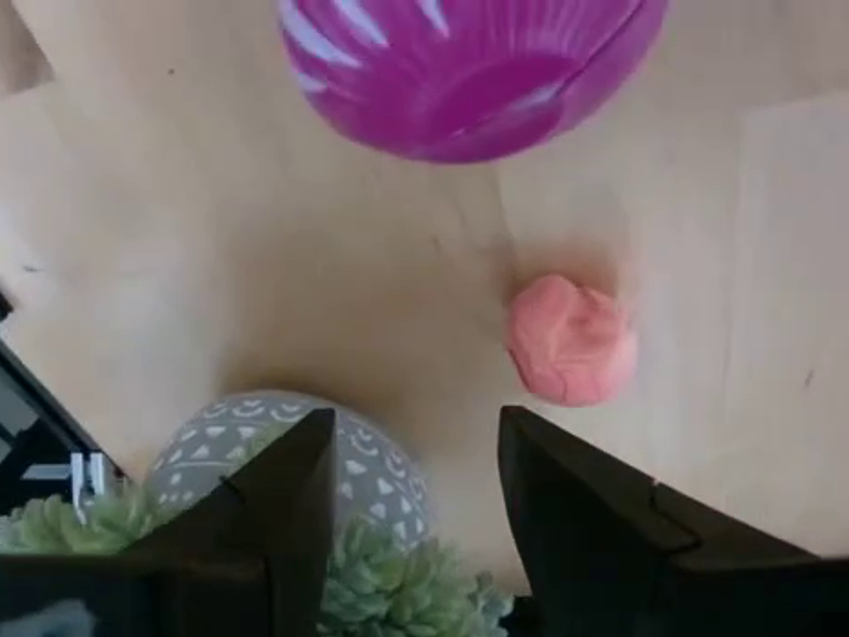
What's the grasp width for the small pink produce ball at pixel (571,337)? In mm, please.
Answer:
Approximately 29 millimeters
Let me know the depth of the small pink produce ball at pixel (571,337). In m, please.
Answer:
Approximately 0.140 meters
